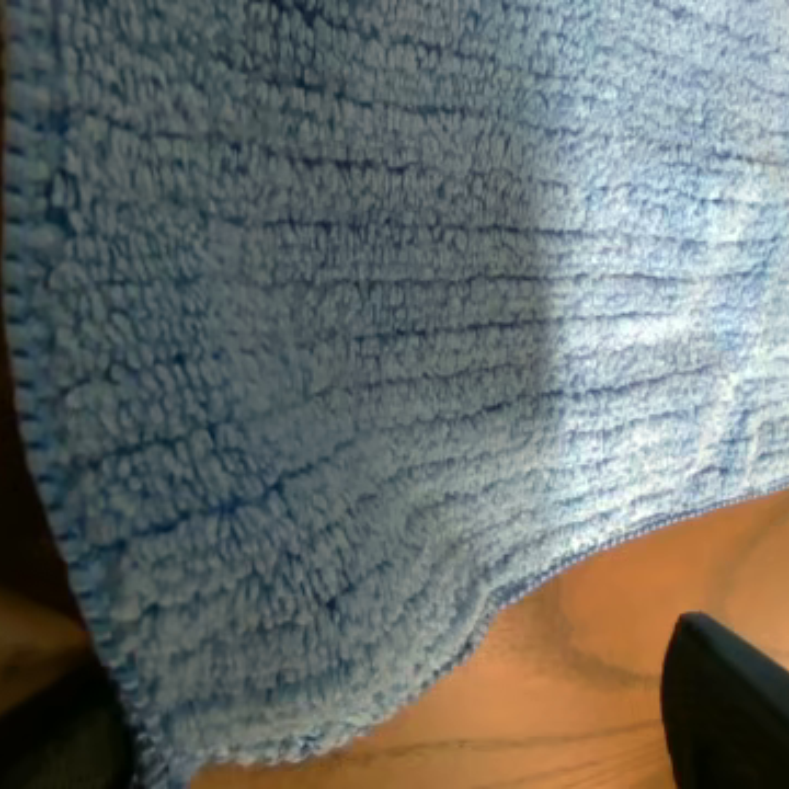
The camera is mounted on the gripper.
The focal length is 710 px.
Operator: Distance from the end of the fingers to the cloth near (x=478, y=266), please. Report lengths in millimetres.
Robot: roughly 55 mm
